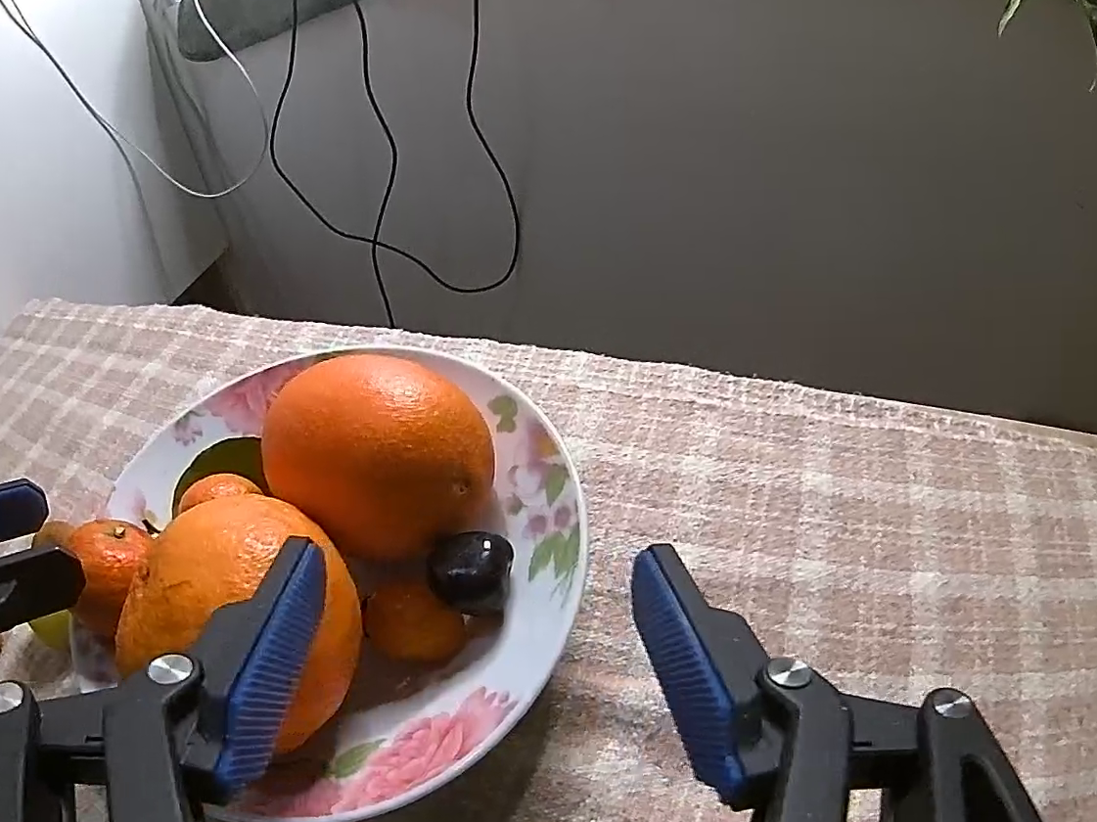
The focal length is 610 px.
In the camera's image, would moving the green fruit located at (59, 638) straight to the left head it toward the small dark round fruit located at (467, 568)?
no

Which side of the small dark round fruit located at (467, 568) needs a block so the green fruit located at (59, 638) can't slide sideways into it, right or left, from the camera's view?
left

